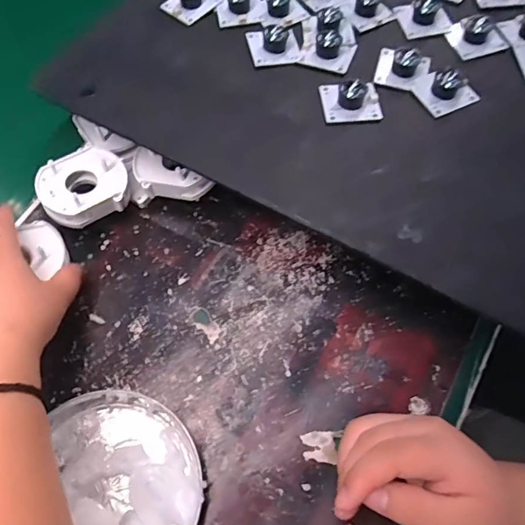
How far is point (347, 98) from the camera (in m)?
0.364
